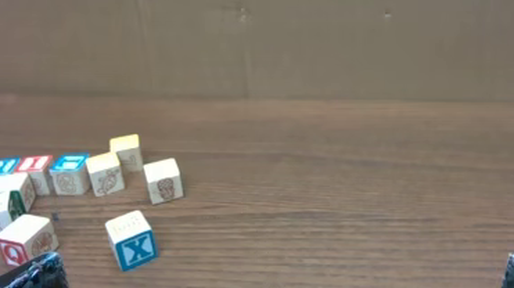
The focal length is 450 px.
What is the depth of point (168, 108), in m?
0.642
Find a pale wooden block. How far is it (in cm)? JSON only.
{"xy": [161, 172], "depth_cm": 42.9}
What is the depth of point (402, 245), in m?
0.366
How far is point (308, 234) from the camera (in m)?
0.384
